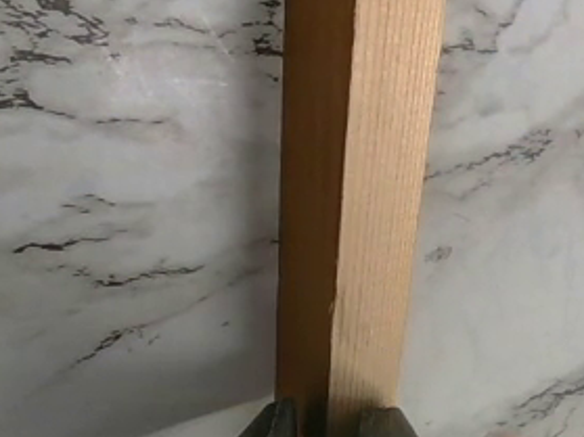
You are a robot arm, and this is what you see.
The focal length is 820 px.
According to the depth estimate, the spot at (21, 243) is 0.12 metres from the camera.
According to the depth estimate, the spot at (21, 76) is 0.11 metres from the camera.
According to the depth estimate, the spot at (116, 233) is 0.13 metres from the camera.
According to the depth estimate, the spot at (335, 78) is 0.12 metres from the camera.
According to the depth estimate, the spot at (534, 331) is 0.19 metres from the camera.
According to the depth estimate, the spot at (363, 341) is 0.14 metres from the camera.
